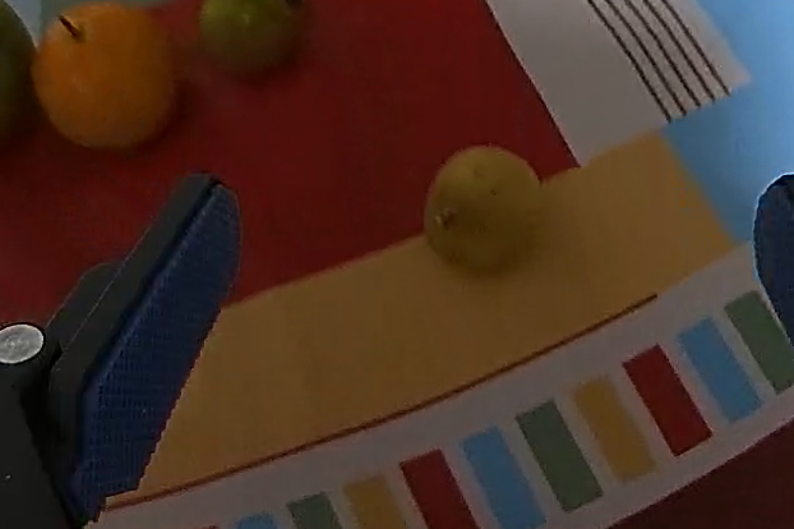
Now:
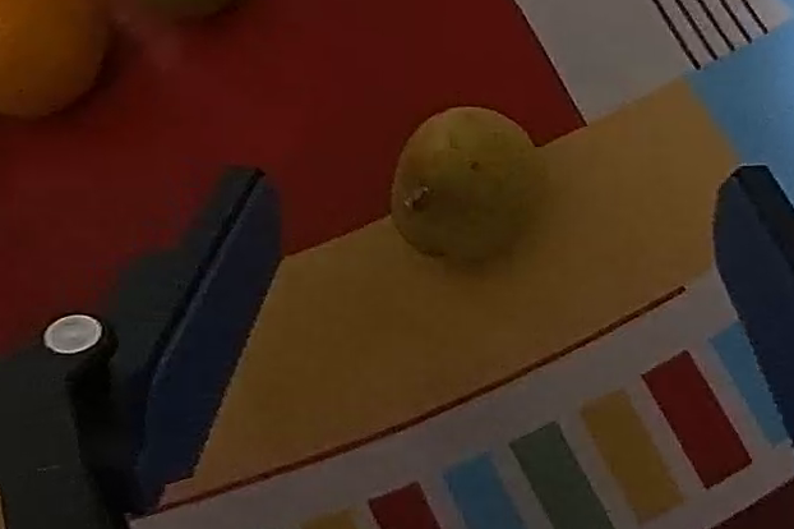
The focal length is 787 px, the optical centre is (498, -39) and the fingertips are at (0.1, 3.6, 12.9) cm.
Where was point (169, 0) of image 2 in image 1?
[237, 56]
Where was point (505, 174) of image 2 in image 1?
[515, 201]
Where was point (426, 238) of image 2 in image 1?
[452, 249]
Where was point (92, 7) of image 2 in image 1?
[168, 59]
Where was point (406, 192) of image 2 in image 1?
[437, 212]
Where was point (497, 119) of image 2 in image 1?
[509, 157]
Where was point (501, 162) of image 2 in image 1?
[513, 191]
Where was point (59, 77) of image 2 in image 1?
[139, 117]
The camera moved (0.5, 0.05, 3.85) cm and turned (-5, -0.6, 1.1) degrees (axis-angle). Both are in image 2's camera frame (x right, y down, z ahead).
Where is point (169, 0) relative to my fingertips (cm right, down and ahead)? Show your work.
In image 1: (237, 56)
Lens distortion: too large to triangulate
Depth by eye ≈ 16.1 cm
Right of the camera ≈ -7.2 cm
Down from the camera ≈ 0.9 cm
From the fingertips = (right, down, depth) - fingertips = (-7.2, 0.9, 16.1) - (0.1, 3.6, 12.9) = (-7.3, -2.7, 3.2) cm
Between the fingers? no
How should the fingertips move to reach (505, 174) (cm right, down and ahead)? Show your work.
In image 1: (515, 201)
Lens distortion: too large to triangulate
Depth by eye ≈ 13.0 cm
Right of the camera = (x - centre x) · depth / focal length = (505 - 498) · 13.0 / 787 = 0.1 cm
Down from the camera = (y - centre y) · depth / focal length = (174 - (-39)) · 13.0 / 787 = 3.5 cm
From the fingertips = (right, down, depth) - fingertips = (0.1, 3.5, 13.0) - (0.1, 3.6, 12.9) = (0.0, -0.1, 0.1) cm
Between the fingers? yes
